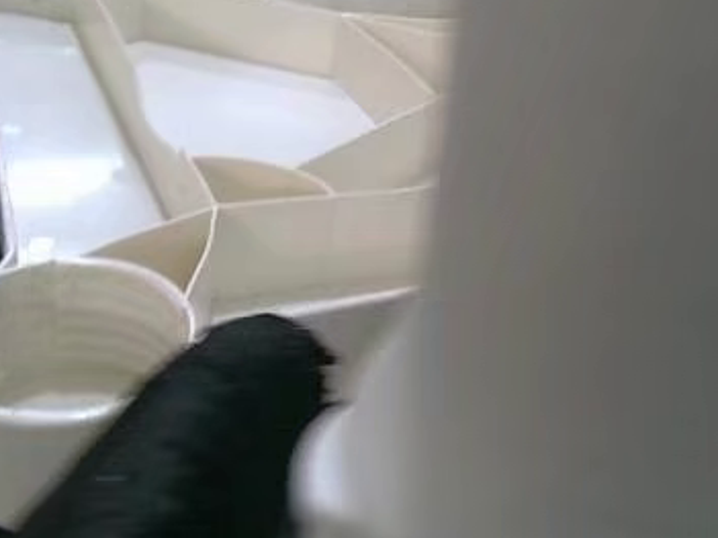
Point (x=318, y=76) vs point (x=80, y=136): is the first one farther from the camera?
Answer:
Yes
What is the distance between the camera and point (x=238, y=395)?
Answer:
It's roughly 8.4cm from the lens.
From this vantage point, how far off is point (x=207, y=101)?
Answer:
About 36.5cm from the camera.
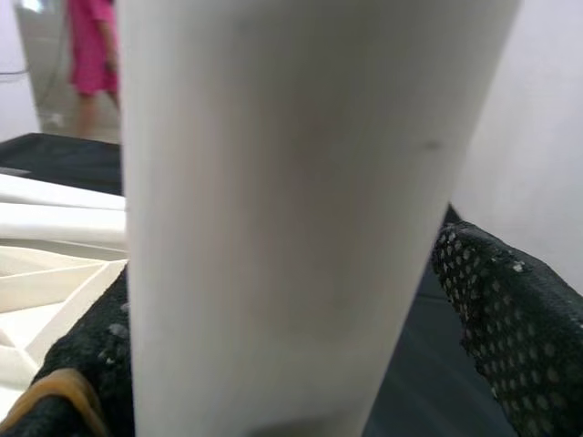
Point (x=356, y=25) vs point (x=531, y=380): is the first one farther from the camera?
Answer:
No
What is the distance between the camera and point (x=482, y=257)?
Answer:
It's roughly 7.7cm from the lens.
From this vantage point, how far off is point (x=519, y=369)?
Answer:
About 6.5cm from the camera.
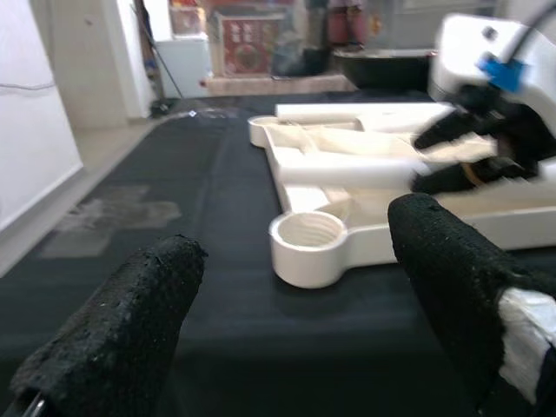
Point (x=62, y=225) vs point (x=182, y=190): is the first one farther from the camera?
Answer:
No
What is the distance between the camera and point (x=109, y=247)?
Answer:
It's roughly 31.7cm from the lens.
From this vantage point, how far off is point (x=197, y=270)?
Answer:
About 9.6cm from the camera.
